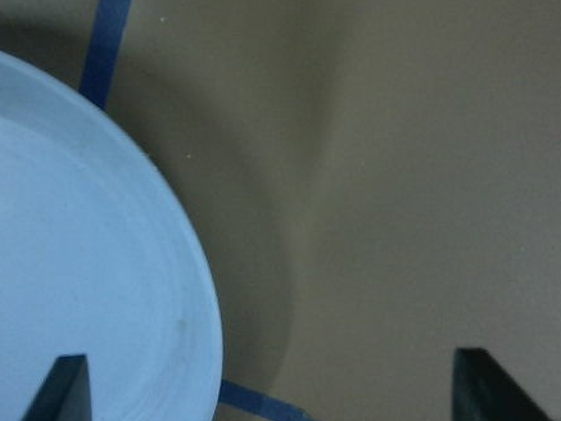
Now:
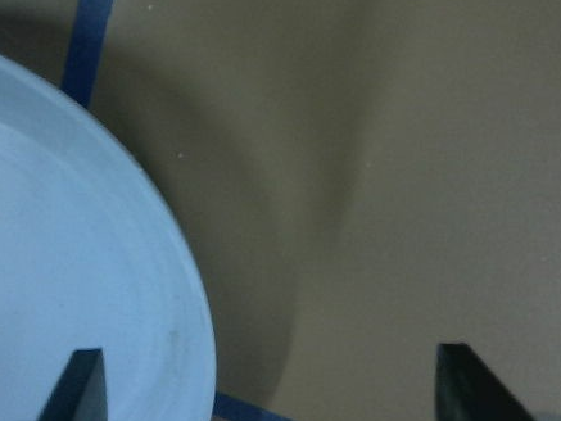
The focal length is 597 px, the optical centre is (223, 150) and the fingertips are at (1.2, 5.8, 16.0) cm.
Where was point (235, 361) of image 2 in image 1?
[239, 349]
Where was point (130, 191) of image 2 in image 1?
[143, 189]
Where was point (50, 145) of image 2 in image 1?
[69, 146]
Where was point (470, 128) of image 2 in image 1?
[451, 128]
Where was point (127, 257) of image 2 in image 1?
[139, 251]
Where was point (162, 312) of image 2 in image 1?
[171, 303]
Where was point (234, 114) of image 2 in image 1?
[239, 117]
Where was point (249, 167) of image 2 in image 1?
[253, 165]
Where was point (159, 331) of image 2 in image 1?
[168, 321]
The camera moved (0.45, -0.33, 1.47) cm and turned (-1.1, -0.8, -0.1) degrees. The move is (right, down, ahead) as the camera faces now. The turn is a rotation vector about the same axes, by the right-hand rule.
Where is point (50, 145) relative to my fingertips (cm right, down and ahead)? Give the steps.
In image 1: (69, 146)
Lens distortion: small
Corrected for the turn = (69, 146) rotated by (1.1, 0.8, 0.1) degrees = (78, 134)
Parallax in x = 78 − 50 = 28 px
Pixels from centre = 78 − 223 = -145 px
Depth = (focal length × move right − pixels from centre × move ahead) ÷ parallax = (597 × 0.45 − (-145) × 1.47) ÷ 28 = (268.65 − (-213.15)) ÷ 28 = 481.8 ÷ 28 = 17.2 cm
Right of the camera = (x − centre x) × depth ÷ focal length = (50 − 223) × 17.2 ÷ 597 = -5.0 cm
Down from the camera = (y − centre y) × depth ÷ focal length = (145 − 150) × 17.2 ÷ 597 = -0.1 cm
Offset = (right, down, depth) − fingertips = (-5.0, -0.1, 17.2) − (1.2, 5.8, 16.0) = (-6.2, -5.9, 1.2) cm
Would closing now pinch that exact spot? no
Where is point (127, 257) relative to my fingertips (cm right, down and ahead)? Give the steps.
In image 1: (139, 251)
Lens distortion: small
Corrected for the turn = (139, 251) rotated by (1.1, 0.8, 0.1) degrees = (148, 239)
Parallax in x = 148 − 127 = 21 px
Pixels from centre = 148 − 223 = -75 px
Depth = (focal length × move right − pixels from centre × move ahead) ÷ parallax = (597 × 0.45 − (-75) × 1.47) ÷ 21 = (268.65 − (-110.25)) ÷ 21 = 378.9 ÷ 21 = 18.0 cm
Right of the camera = (x − centre x) × depth ÷ focal length = (127 − 223) × 18.0 ÷ 597 = -2.9 cm
Down from the camera = (y − centre y) × depth ÷ focal length = (257 − 150) × 18.0 ÷ 597 = 3.2 cm
Offset = (right, down, depth) − fingertips = (-2.9, 3.2, 18.0) − (1.2, 5.8, 16.0) = (-4.1, -2.6, 2.0) cm
Would closing now pinch that exact spot? no
